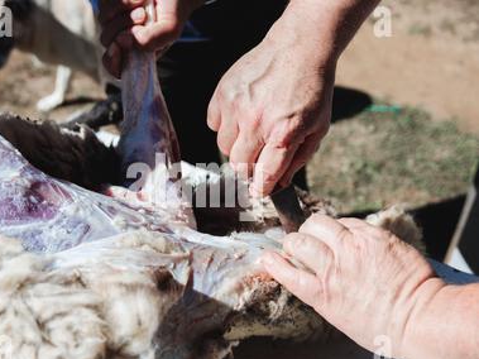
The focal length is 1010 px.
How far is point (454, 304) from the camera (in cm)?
89.2
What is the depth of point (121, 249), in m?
0.959
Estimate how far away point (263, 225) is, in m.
1.141
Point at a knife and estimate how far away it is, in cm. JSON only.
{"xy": [288, 209], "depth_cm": 109.8}
